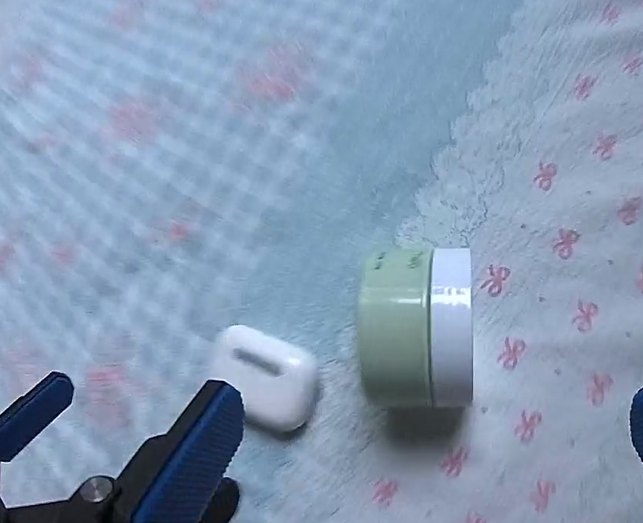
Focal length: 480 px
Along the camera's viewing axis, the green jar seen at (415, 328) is 16.5 cm out.
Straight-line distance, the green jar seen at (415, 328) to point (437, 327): 0.8 cm.
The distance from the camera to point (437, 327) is 16.3 cm.
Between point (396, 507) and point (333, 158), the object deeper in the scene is point (333, 158).
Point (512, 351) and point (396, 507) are 9.9 cm apart.
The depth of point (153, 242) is 28.0 cm.
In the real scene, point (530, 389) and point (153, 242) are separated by 22.8 cm, point to point.
